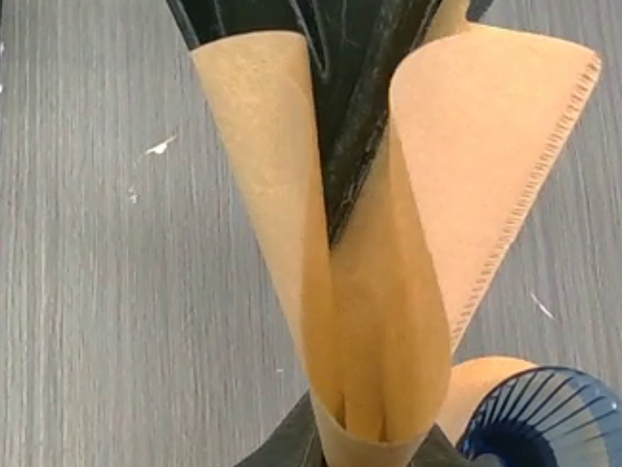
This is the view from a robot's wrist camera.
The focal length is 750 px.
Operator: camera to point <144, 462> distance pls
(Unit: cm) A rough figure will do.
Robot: 45 cm
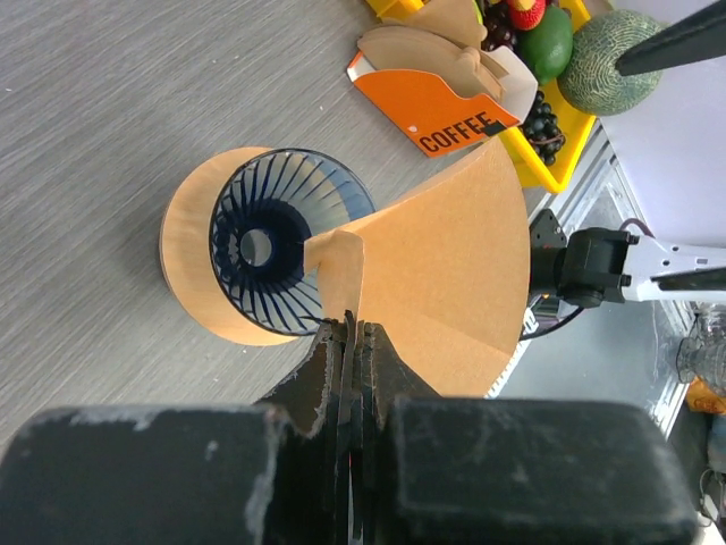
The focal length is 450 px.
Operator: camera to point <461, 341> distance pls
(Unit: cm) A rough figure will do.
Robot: 16 cm
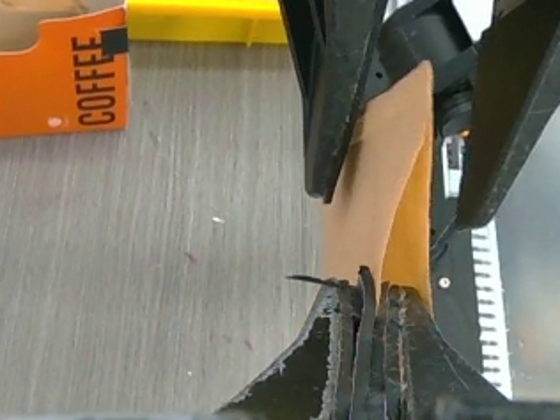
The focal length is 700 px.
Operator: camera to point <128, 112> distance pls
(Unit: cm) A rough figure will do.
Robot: 54 cm
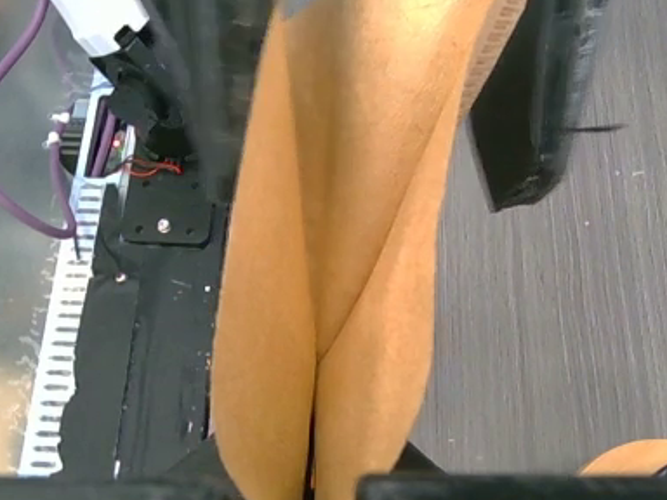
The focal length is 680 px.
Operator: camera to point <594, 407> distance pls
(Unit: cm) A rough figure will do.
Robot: 49 cm
